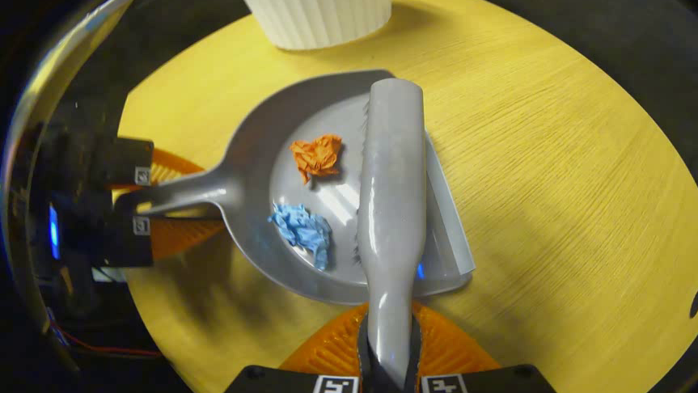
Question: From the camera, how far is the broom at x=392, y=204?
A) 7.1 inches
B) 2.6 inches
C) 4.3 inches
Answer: C) 4.3 inches

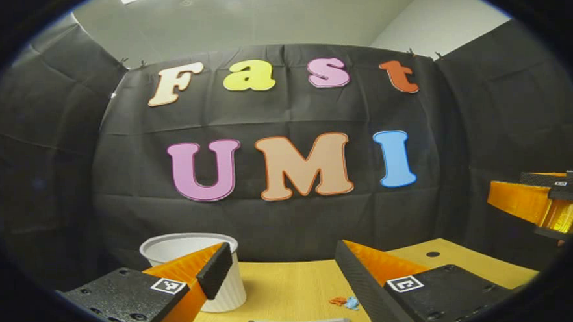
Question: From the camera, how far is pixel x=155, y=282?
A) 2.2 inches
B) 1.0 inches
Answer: A) 2.2 inches

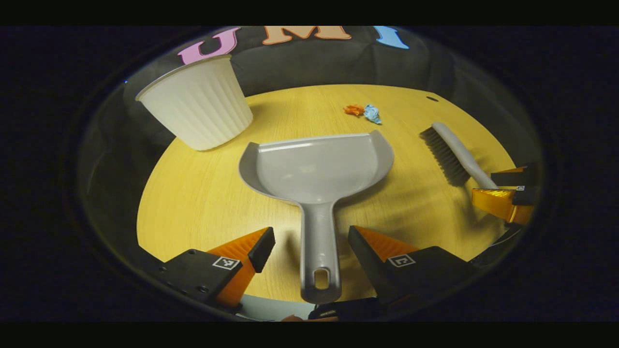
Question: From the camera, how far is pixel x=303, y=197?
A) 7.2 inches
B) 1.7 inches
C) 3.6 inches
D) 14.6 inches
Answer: A) 7.2 inches

